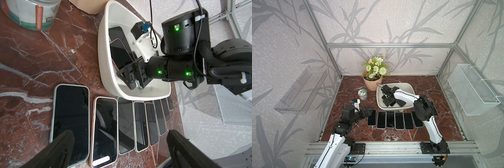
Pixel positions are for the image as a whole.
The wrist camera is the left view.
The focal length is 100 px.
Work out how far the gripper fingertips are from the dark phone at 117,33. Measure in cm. 32.7 cm
